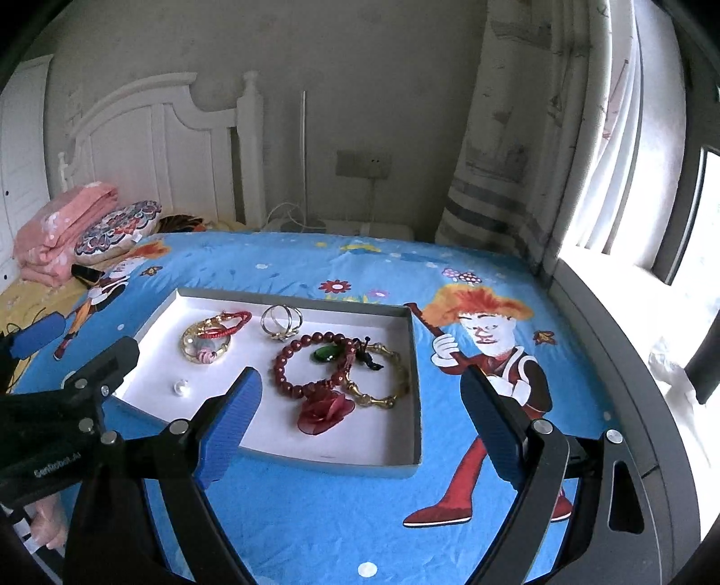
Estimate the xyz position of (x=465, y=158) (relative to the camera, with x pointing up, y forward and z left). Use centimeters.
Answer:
(35.0, 60.2, -26.0)

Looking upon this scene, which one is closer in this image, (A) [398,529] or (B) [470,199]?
(A) [398,529]

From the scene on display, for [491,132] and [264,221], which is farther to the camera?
[264,221]

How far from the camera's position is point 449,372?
26.5 cm

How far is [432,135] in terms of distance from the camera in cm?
78.0

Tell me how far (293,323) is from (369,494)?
198 millimetres

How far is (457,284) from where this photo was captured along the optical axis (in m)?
0.398

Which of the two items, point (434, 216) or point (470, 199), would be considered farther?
point (434, 216)

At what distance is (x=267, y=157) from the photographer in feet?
2.781

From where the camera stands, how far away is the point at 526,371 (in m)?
0.263

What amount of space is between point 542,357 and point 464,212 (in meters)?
0.445

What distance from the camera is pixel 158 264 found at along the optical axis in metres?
0.396

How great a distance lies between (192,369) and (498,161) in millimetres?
684

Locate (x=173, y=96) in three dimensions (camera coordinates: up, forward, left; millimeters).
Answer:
(772, 665, 723)

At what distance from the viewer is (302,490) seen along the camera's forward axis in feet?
0.542

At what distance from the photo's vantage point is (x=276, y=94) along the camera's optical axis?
0.718m

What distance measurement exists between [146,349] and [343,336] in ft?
0.751

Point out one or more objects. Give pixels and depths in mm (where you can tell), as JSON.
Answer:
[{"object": "red cord", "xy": [224, 331]}, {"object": "red fabric flower", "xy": [324, 412], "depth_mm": 193}, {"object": "loose pearl", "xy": [181, 387], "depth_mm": 211}, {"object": "dark red bead bracelet", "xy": [284, 374]}, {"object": "gold bamboo bangle", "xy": [392, 392]}]
